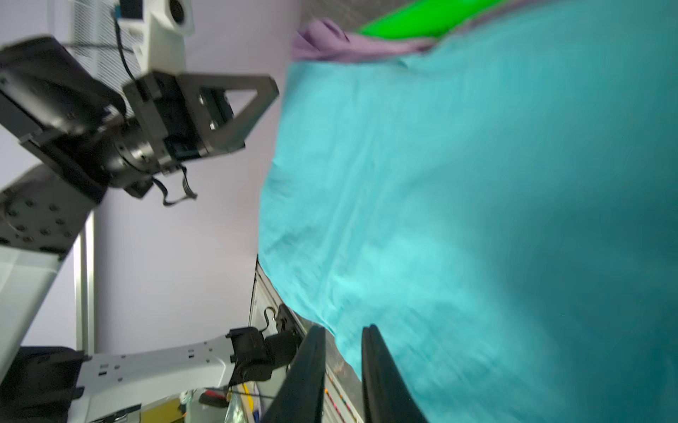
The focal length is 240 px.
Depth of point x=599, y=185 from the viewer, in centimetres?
8.5 cm.
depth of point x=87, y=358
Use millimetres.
333 mm or so.
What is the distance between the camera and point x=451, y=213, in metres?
0.118 m from the camera.
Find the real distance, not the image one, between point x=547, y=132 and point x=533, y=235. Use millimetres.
About 39 mm, straight-line.
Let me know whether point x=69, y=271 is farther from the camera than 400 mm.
Yes.
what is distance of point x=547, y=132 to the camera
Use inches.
It's about 3.7 in away.
